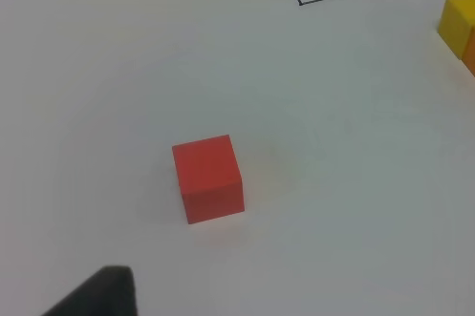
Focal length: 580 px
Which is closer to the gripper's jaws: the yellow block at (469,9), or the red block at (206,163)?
the red block

